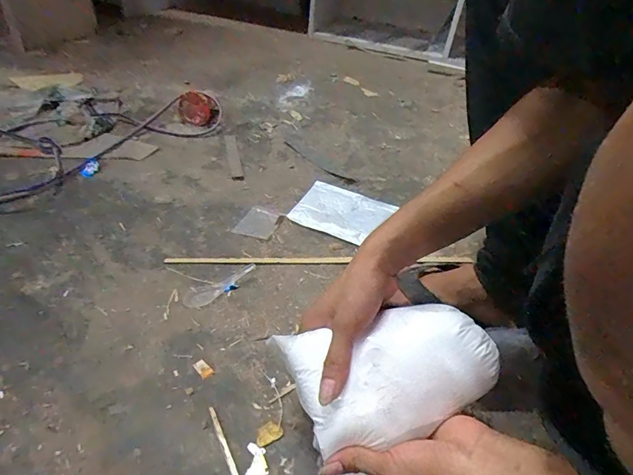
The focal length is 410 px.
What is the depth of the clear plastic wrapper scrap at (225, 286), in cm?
54.5
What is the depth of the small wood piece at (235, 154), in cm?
82.1
